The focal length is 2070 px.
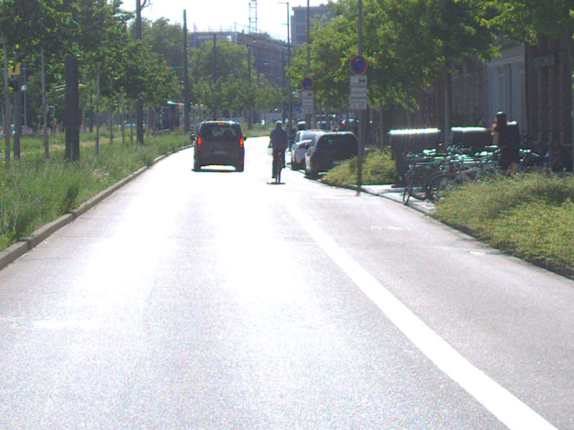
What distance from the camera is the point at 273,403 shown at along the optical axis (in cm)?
1177

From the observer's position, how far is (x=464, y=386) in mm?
12762

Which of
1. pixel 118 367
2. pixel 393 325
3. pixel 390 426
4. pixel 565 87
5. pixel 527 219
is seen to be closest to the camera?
pixel 390 426

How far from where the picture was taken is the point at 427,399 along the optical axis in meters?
12.1

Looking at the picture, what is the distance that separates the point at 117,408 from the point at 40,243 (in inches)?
528

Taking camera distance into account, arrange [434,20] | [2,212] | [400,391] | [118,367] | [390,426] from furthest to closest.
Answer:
[434,20] > [2,212] > [118,367] > [400,391] > [390,426]

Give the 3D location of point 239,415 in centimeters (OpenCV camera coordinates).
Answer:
(-26, 108, 1123)

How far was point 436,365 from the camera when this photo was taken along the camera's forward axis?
1389cm

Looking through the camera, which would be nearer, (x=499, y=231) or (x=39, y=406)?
(x=39, y=406)

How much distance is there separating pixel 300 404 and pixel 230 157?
6255 cm

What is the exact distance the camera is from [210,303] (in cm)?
1842

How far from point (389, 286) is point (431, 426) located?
9982mm

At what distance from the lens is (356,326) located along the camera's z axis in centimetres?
1659

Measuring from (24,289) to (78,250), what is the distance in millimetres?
5973

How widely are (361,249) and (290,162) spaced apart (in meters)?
34.1

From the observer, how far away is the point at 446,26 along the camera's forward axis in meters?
54.3

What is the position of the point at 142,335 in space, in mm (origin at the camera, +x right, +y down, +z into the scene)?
(-1083, 900, 15547)

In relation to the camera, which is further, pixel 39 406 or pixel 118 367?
pixel 118 367

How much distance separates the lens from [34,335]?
15.4m

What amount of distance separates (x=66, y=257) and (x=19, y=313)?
282 inches

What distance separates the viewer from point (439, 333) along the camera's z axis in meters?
16.2

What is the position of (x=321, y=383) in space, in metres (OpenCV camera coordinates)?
(0.21, 1.02, 12.63)

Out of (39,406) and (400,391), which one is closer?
(39,406)
